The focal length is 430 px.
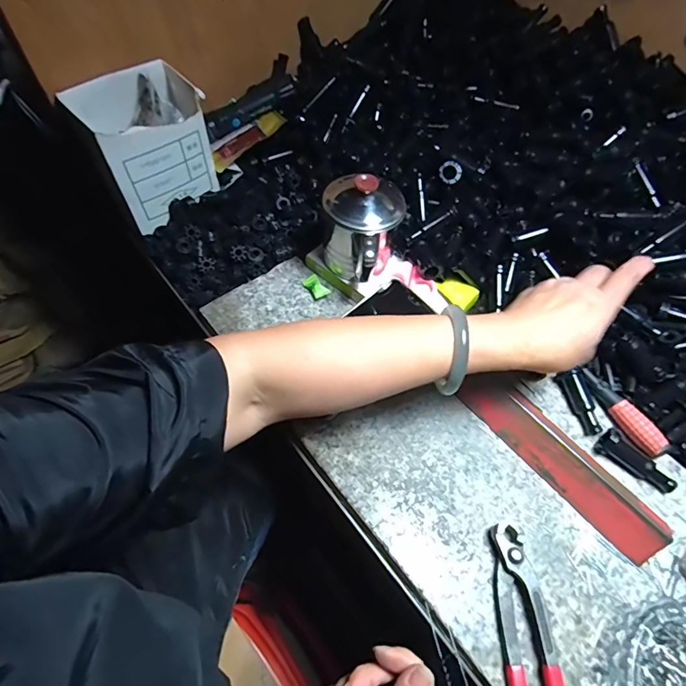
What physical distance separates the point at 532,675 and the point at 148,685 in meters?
0.261

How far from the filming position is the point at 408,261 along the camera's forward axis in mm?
494

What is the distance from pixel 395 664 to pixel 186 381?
0.229 m

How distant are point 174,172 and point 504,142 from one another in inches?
16.56

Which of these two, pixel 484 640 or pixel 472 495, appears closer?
pixel 484 640

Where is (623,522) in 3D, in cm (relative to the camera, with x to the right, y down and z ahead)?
(23.0, 14.7, 35.2)

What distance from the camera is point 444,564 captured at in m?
0.345

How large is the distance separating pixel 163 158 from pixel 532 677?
0.582 metres

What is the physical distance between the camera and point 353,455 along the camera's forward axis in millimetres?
391

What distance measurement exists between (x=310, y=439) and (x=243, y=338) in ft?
0.500

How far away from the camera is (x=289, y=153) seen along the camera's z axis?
0.578m

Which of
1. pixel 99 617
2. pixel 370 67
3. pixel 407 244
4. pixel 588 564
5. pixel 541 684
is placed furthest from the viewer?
pixel 370 67

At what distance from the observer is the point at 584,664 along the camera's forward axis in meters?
0.314

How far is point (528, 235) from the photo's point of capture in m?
0.479

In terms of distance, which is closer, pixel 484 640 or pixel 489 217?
pixel 484 640

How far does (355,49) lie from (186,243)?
1.285 feet

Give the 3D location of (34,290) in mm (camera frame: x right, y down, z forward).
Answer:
(-732, -124, 1021)

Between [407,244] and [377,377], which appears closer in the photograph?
[377,377]

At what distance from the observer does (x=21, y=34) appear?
40.3 centimetres

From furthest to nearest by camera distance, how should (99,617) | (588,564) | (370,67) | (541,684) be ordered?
(370,67)
(588,564)
(541,684)
(99,617)

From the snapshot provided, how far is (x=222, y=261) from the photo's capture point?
51.6 cm

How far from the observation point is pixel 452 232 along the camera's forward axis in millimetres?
492

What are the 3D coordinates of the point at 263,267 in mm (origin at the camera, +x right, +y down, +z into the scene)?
(-93, -88, 506)
